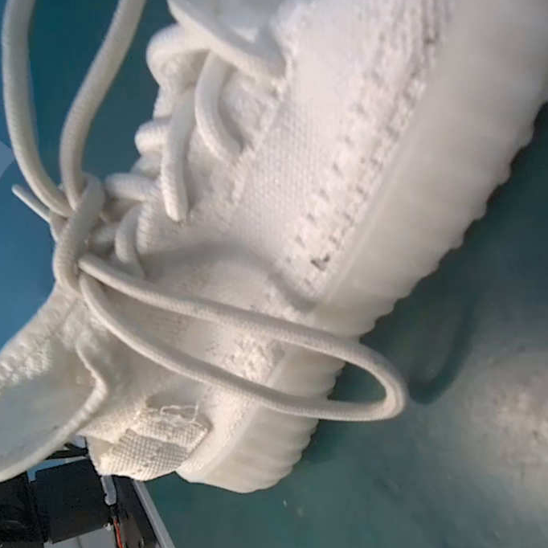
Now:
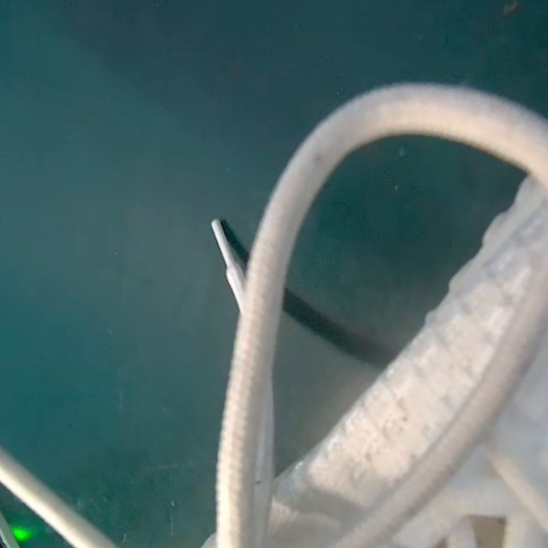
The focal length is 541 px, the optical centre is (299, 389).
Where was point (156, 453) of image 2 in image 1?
hidden
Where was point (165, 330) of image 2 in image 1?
hidden
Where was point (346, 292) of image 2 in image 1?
hidden
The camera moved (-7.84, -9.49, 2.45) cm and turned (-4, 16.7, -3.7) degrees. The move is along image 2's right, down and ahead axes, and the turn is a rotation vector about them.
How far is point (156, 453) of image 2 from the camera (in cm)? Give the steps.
Match in image 1: hidden, so can't triangulate
Depth ≈ 22.4 cm
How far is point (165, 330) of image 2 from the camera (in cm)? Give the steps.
Match in image 1: hidden, so can't triangulate
Depth ≈ 20.3 cm
